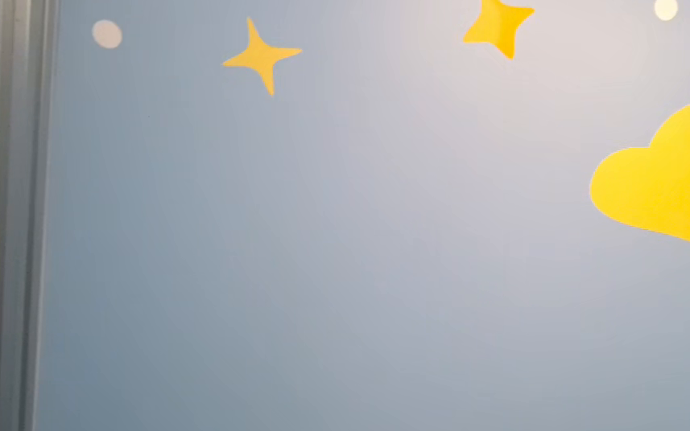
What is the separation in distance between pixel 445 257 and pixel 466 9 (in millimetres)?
203

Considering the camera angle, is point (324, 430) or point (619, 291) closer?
point (619, 291)

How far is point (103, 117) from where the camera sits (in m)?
0.537

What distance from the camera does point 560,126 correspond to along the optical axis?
0.480 meters

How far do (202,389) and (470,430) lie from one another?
26.1 centimetres

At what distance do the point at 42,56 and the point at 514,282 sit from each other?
42.5cm

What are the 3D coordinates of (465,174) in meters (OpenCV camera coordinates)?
(0.112, -0.033, 0.497)

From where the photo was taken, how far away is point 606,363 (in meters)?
0.499

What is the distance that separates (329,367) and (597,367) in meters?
0.271

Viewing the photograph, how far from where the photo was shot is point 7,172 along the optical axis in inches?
20.87

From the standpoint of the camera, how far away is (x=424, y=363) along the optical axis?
522 mm

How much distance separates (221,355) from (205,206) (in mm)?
130

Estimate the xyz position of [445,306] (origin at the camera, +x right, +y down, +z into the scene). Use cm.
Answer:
(9.7, 8.4, 51.3)

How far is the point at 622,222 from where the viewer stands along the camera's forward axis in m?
0.481

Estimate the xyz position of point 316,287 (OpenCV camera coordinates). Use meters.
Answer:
(-0.023, 0.066, 0.527)

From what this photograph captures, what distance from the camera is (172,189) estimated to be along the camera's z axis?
1.754 feet

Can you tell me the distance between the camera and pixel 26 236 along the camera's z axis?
0.542 metres

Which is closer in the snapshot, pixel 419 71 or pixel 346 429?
pixel 419 71

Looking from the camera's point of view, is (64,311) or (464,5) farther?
(64,311)

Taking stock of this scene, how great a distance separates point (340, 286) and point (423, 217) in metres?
0.098

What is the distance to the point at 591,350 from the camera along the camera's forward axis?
49.9cm
